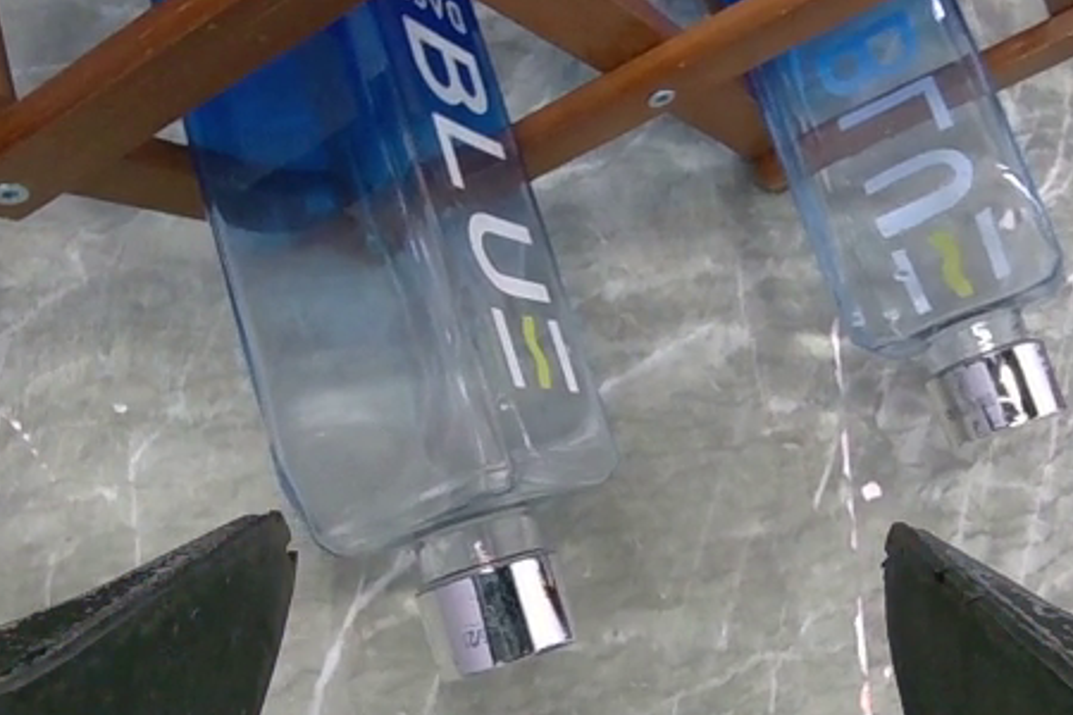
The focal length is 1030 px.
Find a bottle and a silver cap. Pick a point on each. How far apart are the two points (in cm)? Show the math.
Bottle: at (430, 403), depth ~ 21.6 cm
Silver cap: at (499, 618), depth ~ 22.7 cm
Gap across the image ~ 4.9 cm
Depth gap = 22.7 - 21.6 = 1.1 cm
Total distance = sqrt(gap across the image**2 + depth gap**2) = sqrt(4.9**2 + 1.1**2) = 5.0 cm
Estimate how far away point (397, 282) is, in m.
0.219
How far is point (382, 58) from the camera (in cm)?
22.5
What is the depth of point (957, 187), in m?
0.271
